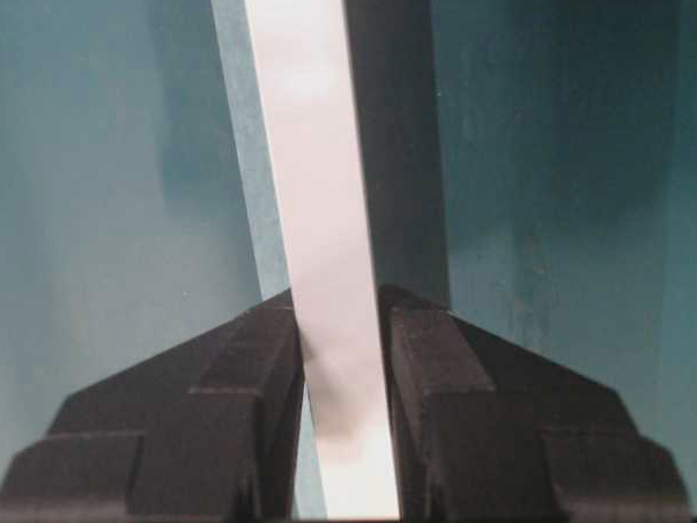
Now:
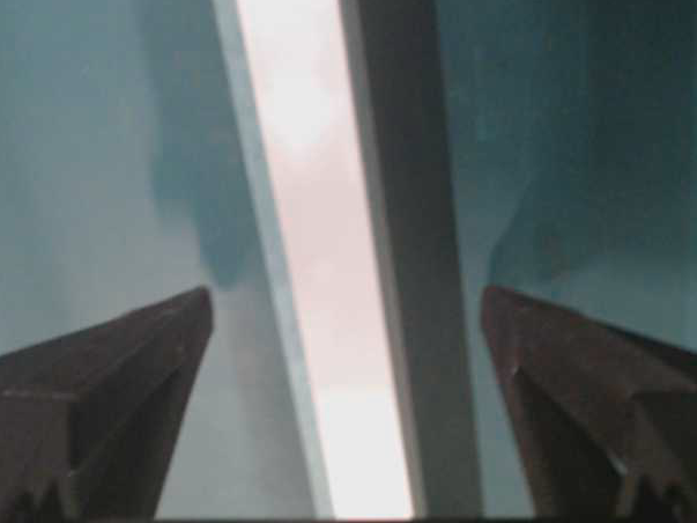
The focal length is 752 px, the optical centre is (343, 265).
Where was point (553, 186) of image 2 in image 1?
[534, 184]
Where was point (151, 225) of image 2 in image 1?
[144, 214]
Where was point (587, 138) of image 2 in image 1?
[568, 138]
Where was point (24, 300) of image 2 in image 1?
[17, 286]
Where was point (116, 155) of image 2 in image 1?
[111, 146]
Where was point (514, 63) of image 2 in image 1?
[500, 64]
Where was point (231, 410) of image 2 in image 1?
hidden
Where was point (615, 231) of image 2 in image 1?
[592, 228]
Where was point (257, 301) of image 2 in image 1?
[246, 290]
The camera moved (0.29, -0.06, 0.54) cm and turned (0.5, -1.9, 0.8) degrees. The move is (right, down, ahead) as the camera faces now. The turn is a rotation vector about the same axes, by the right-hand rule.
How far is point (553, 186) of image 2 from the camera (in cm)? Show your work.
Same point in image 1: (534, 184)
Lens distortion: small
Corrected for the turn = (534, 184) rotated by (-0.5, 1.9, -0.8) degrees = (559, 187)
Shift in x = 559 - 553 = 6 px, too small to triangulate
Estimated depth ~ 16.3 cm
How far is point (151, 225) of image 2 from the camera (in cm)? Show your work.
Same point in image 1: (144, 214)
Lens distortion: small
Corrected for the turn = (144, 214) rotated by (-0.5, 1.9, -0.8) degrees = (170, 224)
Shift in x = 170 - 151 = 19 px
Pixels from centre = 170 - 343 = -173 px
Depth = (focal length * move right - pixels from centre * move ahead) / shift = (752 * 0.29 - (-173) * 0.54) / 19 = (218.08 - (-93.42)) / 19 = 311.5 / 19 = 16.4 cm
